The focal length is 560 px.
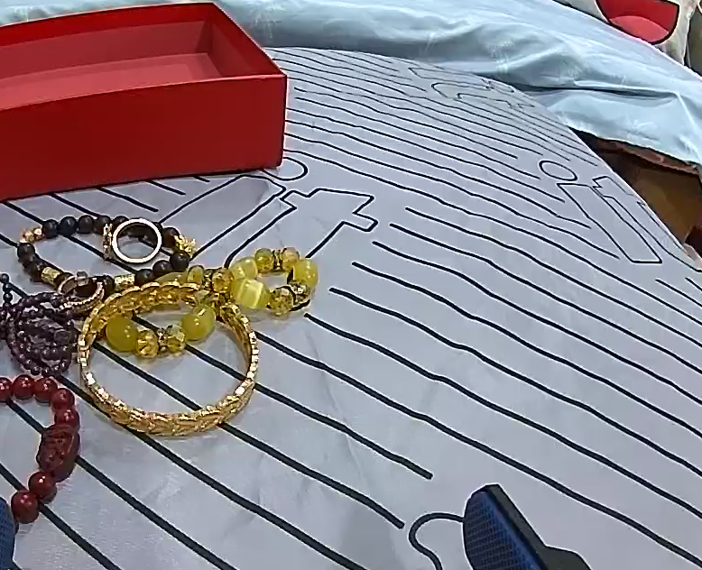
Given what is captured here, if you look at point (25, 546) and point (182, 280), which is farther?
point (182, 280)

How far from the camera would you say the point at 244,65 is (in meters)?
0.336

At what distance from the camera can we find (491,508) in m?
0.106

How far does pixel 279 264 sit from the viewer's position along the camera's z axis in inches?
8.67

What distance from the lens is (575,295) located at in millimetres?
236

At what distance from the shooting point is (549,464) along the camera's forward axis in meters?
0.165

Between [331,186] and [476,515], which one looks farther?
[331,186]

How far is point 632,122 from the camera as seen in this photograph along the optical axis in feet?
1.966

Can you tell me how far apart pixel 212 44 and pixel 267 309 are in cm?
32.7

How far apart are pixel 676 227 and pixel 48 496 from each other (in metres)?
0.871

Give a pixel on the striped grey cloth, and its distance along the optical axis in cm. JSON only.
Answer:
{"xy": [417, 457], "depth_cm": 16.1}

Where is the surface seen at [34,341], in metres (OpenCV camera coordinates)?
(-0.109, 0.018, 0.171)

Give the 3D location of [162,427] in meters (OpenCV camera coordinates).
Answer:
(-0.054, 0.041, 0.152)

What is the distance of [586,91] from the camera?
0.605m

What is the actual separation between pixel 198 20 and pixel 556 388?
0.406 meters

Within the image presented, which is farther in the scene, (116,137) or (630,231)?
(630,231)

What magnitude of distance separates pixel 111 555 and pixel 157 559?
0.012m

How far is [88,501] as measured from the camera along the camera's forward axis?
132 millimetres
